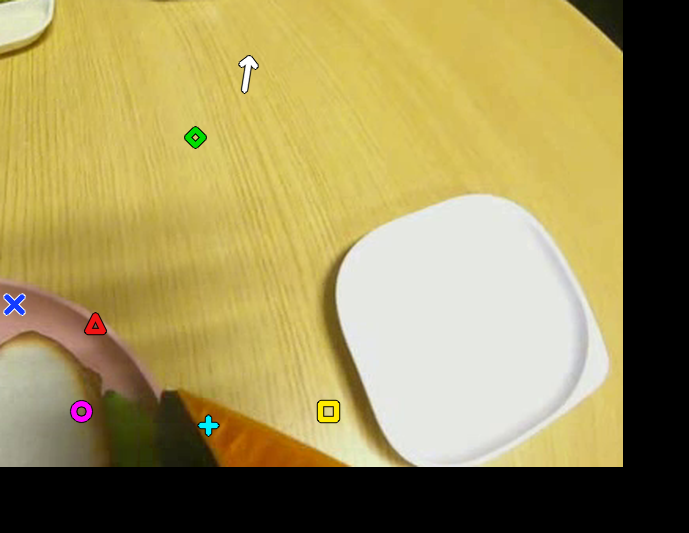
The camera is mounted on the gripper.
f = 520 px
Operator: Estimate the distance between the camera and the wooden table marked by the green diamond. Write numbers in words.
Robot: Two hundred eighty-eight millimetres.
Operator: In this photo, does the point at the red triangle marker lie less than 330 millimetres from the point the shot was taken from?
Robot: Yes.
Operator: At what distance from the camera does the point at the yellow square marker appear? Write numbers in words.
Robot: Two hundred twelve millimetres.
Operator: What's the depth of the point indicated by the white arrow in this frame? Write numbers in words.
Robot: Three hundred thirty-eight millimetres.
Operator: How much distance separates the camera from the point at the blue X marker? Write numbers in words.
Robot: One hundred ninety-eight millimetres.
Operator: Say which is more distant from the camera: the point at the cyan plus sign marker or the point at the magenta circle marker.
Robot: The point at the magenta circle marker.
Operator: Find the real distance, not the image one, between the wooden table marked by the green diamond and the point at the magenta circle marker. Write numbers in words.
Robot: One hundred eighty-six millimetres.
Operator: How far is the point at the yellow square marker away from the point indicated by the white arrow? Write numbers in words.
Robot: Two hundred fifty-eight millimetres.
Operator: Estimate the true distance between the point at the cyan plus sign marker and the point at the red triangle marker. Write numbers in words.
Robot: Eighty-seven millimetres.
